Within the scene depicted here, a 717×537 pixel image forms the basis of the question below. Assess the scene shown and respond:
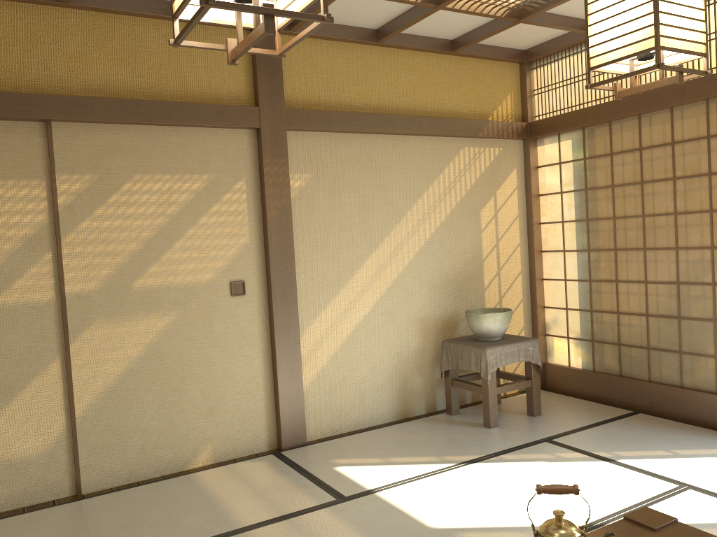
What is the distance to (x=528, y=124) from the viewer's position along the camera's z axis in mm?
5441

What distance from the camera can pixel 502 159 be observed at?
5.39 m

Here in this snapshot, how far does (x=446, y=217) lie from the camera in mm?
5092

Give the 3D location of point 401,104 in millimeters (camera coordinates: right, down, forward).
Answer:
(337, -1285, 4861)

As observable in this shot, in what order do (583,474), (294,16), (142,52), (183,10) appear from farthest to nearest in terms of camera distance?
1. (142,52)
2. (583,474)
3. (183,10)
4. (294,16)

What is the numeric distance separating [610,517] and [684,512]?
14.2 inches

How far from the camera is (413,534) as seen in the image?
2960 mm

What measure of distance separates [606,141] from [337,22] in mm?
2279

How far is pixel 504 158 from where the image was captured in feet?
17.7

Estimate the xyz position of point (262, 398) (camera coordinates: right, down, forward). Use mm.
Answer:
(-667, 905, 4304)

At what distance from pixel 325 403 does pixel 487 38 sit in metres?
3.18

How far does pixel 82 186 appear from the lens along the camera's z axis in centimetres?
372

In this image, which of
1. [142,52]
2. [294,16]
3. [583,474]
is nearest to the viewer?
[294,16]

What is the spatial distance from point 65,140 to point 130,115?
0.40 m

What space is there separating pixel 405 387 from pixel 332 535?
200 centimetres

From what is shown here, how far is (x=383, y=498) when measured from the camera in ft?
11.2

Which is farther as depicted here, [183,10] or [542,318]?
[542,318]

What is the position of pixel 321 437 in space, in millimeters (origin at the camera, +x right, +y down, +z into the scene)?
(-273, 1234, 4530)

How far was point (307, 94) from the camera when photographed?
4455 mm

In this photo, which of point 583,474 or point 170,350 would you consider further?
point 170,350

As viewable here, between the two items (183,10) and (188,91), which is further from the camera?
(188,91)

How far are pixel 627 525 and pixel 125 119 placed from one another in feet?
11.1

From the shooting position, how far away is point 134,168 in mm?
3869
